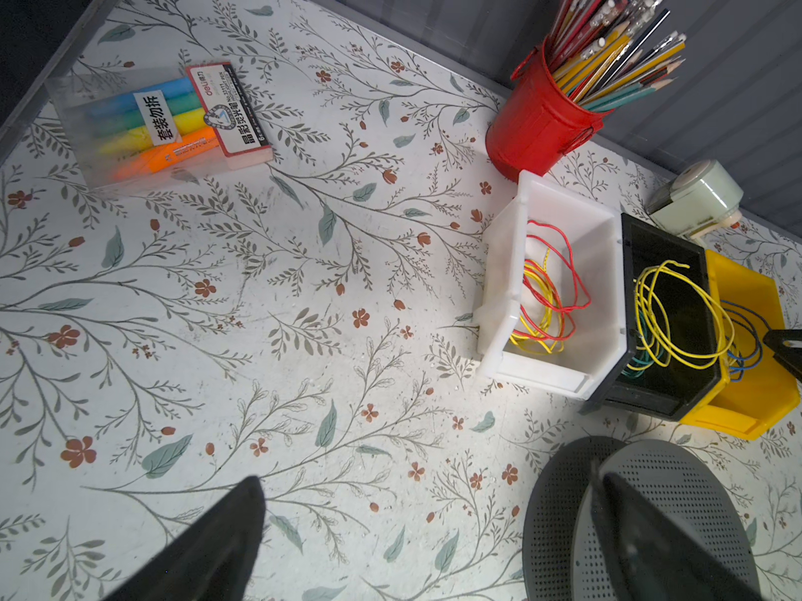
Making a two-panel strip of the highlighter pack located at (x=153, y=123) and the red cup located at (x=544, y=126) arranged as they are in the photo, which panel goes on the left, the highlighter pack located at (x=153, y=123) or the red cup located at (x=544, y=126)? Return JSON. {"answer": "the highlighter pack"}
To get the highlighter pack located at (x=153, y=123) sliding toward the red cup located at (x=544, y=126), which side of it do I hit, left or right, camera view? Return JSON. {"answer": "left"}
